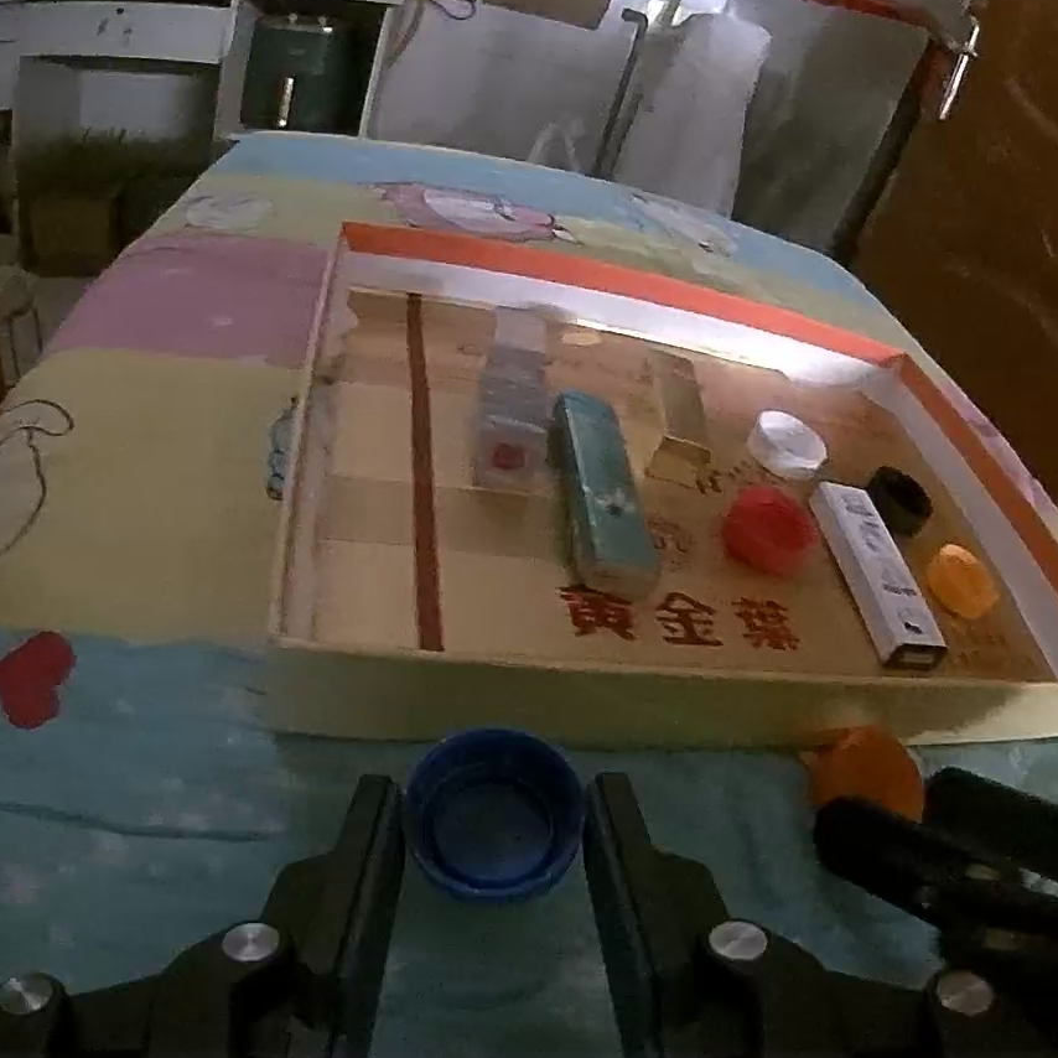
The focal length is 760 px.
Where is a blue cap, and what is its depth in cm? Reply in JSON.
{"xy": [494, 804], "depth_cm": 12.4}
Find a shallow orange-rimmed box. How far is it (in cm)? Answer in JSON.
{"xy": [426, 602], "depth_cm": 19.7}
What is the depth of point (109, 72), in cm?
135.3
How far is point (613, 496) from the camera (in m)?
0.225
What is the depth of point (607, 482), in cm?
22.8
